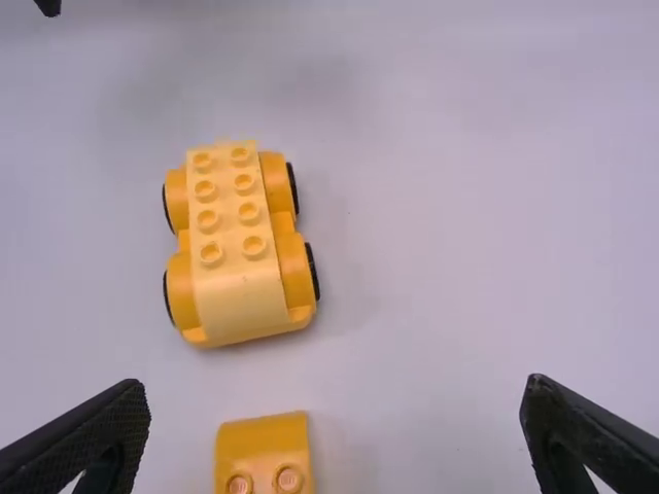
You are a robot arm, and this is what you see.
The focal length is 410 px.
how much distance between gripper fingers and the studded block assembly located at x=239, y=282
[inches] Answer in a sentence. The straight-line distance between the gripper tips and the studded block assembly located at x=239, y=282 is 2.6 in.
